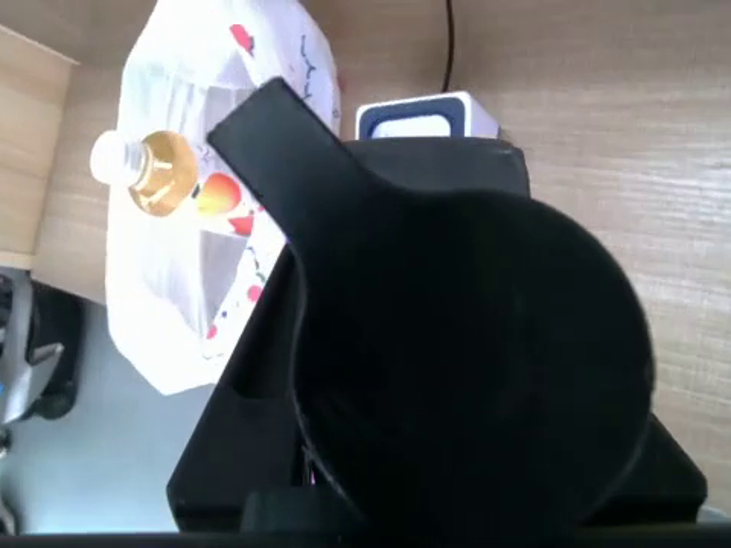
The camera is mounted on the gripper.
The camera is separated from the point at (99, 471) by 159.5 centimeters.
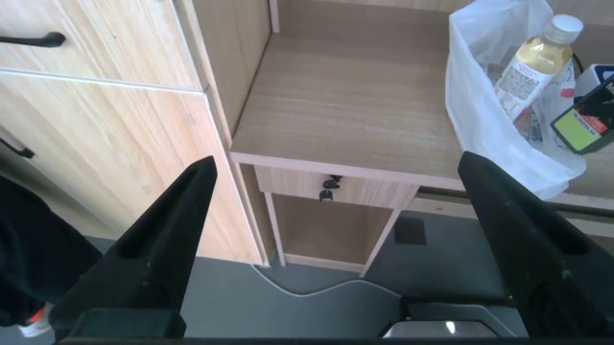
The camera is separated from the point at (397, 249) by 113.8 centimeters.
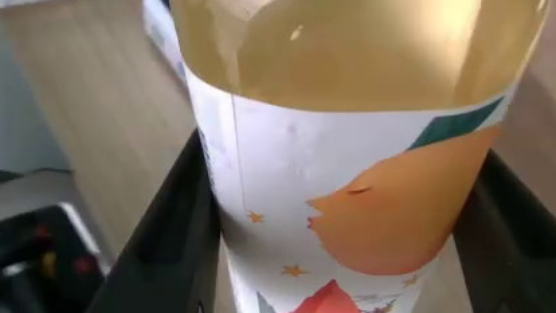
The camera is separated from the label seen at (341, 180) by 7.5 centimeters.
